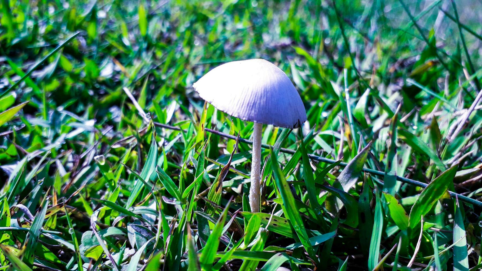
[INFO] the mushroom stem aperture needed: 0.4 centimetres
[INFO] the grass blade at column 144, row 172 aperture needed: 0.5 centimetres
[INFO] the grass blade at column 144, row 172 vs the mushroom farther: the grass blade
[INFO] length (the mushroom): 5.6 centimetres
